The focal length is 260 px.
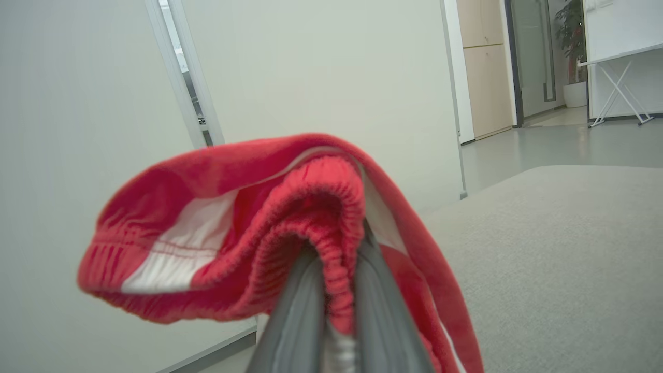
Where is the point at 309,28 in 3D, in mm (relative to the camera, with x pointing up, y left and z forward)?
(510, 67, 815)

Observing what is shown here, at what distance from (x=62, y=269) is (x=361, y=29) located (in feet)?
3.779

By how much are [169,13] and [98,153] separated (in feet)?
1.379

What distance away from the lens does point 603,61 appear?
2407mm

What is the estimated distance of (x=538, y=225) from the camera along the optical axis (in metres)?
0.500

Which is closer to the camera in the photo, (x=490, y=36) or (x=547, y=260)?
(x=547, y=260)

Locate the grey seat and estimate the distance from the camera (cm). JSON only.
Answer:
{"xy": [560, 248], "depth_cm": 42.2}

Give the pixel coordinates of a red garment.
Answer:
[233, 233]

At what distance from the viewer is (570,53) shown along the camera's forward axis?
11.372 feet

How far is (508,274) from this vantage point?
1.302ft

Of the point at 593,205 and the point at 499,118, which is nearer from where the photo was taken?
the point at 593,205

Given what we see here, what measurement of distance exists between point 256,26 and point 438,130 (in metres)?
0.796

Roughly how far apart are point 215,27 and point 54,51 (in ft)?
1.286

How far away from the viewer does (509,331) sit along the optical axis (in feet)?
1.011

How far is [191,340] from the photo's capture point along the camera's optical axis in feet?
2.607

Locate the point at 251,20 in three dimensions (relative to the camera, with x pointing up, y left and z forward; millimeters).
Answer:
(495, 233, 748)

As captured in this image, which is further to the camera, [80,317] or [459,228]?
[80,317]

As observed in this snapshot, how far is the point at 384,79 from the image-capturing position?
944 mm

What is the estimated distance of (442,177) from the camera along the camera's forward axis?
1.119m
